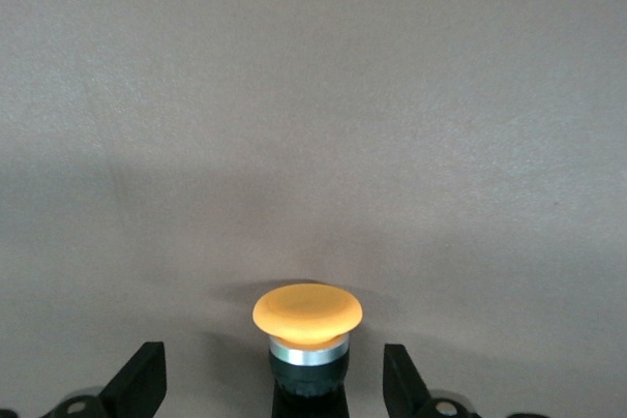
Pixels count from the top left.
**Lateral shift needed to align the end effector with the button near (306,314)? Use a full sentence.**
Measured sideways from the fingers, the position of the button near (306,314) is 0.5 in right.

